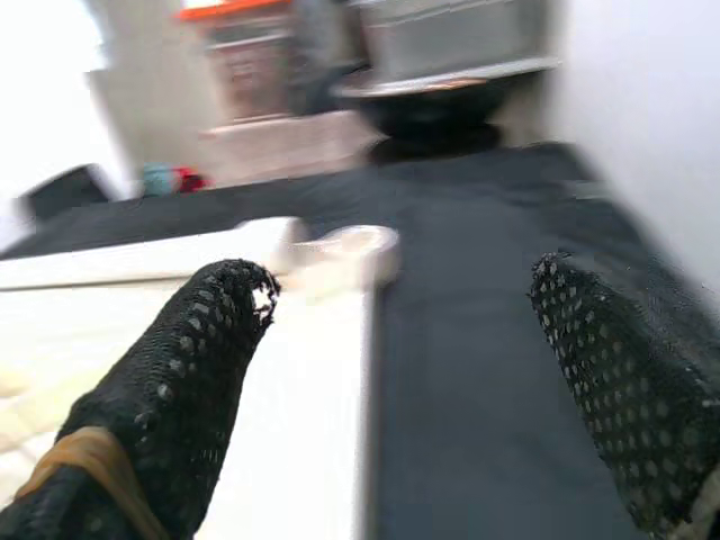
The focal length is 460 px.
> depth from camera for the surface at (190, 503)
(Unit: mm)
About 65 millimeters from the camera.
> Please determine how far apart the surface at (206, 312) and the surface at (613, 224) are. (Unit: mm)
Roughly 406 millimeters.
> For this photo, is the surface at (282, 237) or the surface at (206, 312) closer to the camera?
The surface at (206, 312) is in front.
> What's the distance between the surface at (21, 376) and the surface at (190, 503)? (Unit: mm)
Close to 367 millimeters.
